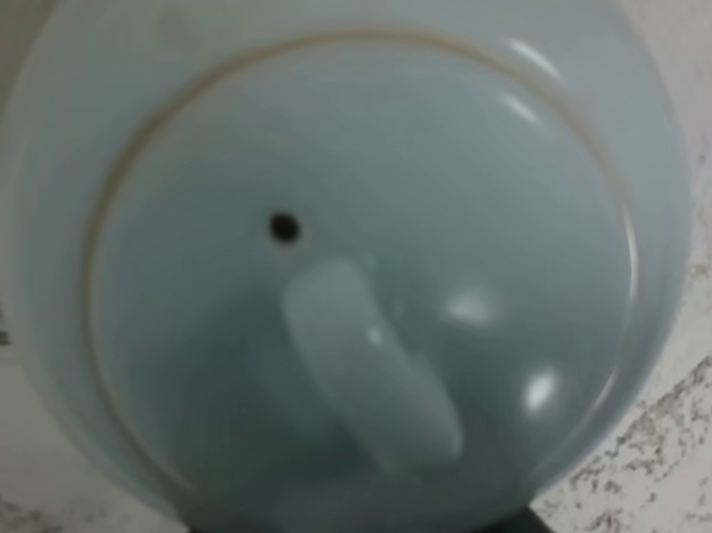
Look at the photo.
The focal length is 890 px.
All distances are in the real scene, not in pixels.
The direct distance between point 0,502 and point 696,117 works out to 5.6 in.
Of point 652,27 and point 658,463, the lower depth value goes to point 652,27.
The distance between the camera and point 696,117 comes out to 6.1 in.
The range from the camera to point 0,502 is 6.4 in.
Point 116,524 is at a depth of 6.6 in.
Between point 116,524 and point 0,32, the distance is 3.6 in.
